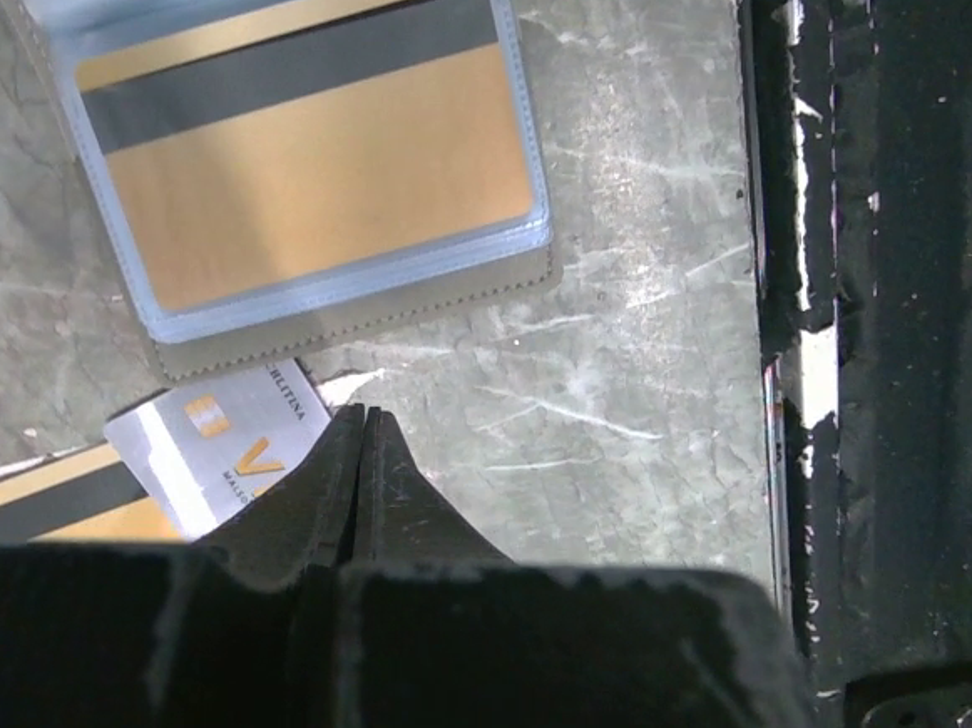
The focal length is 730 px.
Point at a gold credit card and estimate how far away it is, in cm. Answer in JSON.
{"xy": [305, 126], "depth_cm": 15.1}
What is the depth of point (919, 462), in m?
0.209
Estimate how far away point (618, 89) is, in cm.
16.7
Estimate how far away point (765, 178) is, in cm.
17.7
